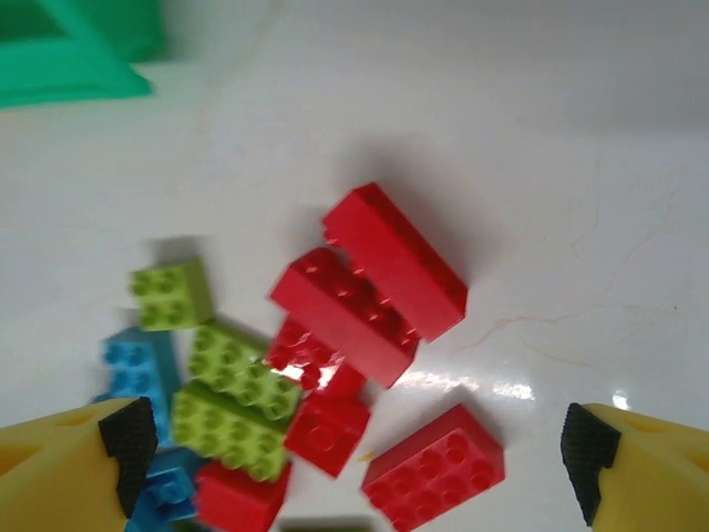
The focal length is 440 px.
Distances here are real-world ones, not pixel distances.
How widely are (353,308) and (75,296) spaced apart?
0.18 meters

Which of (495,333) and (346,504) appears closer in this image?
(495,333)

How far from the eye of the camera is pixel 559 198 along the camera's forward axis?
0.17 metres

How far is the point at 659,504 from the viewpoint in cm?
6.6

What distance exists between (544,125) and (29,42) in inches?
7.87

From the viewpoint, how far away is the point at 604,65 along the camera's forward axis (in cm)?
15.5

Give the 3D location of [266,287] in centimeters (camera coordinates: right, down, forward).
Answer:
(-4.3, 1.1, 21.8)

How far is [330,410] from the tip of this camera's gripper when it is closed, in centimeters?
11.4

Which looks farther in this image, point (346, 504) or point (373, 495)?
point (346, 504)

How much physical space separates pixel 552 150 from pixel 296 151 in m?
0.11

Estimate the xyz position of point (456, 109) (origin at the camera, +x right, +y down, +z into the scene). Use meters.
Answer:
(0.042, -0.062, 0.172)

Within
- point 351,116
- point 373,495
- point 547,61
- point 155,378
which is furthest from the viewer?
point 155,378

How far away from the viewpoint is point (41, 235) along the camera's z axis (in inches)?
9.89

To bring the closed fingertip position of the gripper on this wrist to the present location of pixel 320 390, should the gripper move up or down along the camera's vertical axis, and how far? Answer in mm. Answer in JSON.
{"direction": "down", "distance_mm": 24}

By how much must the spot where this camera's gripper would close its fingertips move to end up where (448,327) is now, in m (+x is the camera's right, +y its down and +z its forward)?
(0.035, -0.010, 0.071)

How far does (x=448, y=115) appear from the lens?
174mm

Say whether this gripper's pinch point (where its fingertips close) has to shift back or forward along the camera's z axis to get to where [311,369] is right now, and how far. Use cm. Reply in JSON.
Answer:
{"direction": "forward", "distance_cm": 10.7}

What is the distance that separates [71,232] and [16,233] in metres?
0.04

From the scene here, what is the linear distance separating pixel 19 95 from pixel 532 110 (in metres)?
0.22

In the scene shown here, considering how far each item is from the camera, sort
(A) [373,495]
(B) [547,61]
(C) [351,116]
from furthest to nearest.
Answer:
(A) [373,495], (C) [351,116], (B) [547,61]

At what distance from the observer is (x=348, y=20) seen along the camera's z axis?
175 mm

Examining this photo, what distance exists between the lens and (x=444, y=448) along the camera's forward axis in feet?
0.63

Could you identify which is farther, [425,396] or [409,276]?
[425,396]

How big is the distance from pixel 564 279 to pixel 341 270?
3.64 inches

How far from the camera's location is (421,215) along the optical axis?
7.37 inches

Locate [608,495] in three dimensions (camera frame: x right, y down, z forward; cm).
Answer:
(4.6, 4.2, 7.8)

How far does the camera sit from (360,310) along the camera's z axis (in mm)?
177
